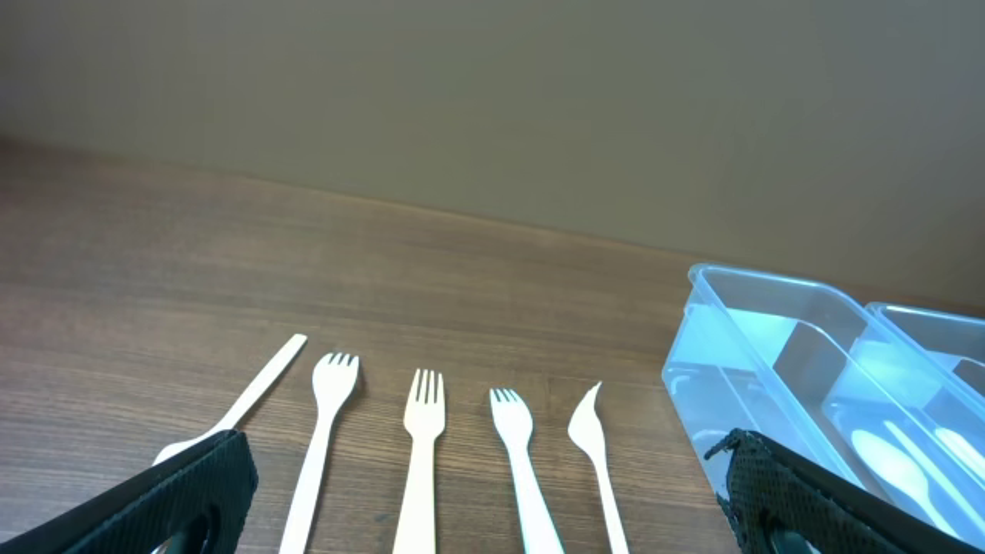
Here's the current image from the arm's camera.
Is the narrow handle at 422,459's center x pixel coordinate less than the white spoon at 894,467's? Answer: yes
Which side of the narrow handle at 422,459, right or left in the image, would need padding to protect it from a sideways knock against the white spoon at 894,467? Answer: right
